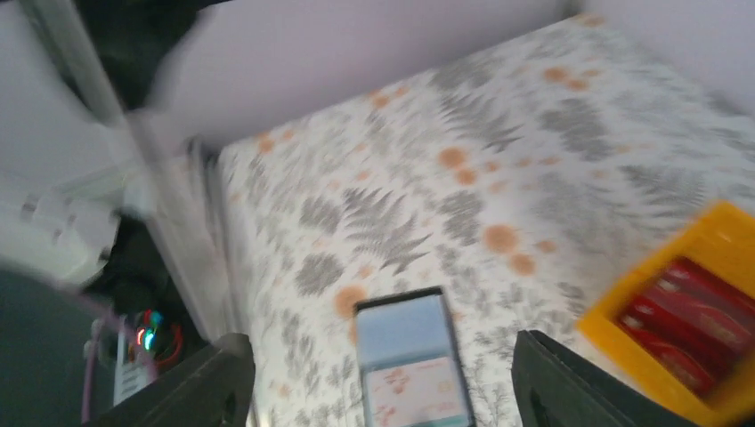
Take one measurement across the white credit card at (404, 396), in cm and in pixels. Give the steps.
True span ≈ 9.1 cm
Edge pixels: (369, 404), (460, 386)
Span in pixels = √((460 - 369)² + (404 - 386)²) = 93 px
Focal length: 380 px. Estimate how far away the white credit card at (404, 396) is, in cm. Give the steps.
Distance from the camera = focal length · true span / span in pixels = 380 · 9.1 / 93 = 37.2 cm
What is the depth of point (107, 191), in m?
0.620
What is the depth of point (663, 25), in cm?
57.4
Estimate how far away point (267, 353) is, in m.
0.431
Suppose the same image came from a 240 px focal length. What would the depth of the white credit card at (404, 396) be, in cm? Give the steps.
Distance from the camera = focal length · true span / span in pixels = 240 · 9.1 / 93 = 23.5 cm
